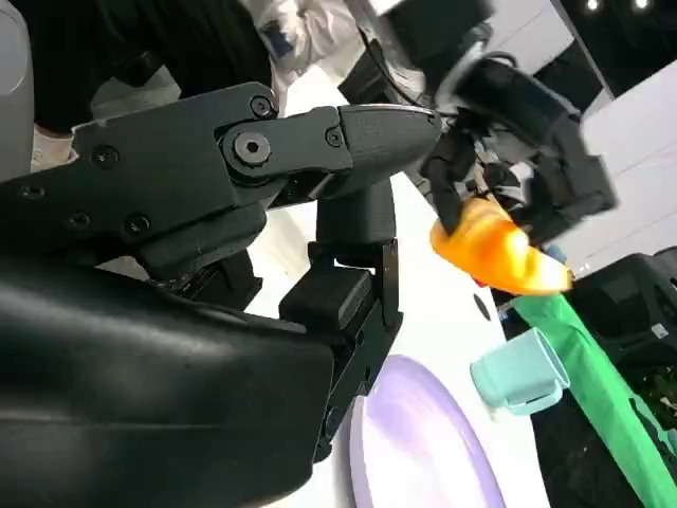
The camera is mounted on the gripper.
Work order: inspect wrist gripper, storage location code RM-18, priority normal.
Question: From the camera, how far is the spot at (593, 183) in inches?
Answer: I'd estimate 11.6 in.

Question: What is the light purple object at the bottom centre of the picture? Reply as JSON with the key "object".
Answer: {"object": "plate"}

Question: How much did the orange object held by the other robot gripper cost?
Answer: Can't tell from the photo.

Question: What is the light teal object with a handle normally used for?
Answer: It is normally used for holding drinks.

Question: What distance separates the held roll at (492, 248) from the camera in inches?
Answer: It's roughly 11.9 in from the lens.

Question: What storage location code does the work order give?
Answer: RM-18

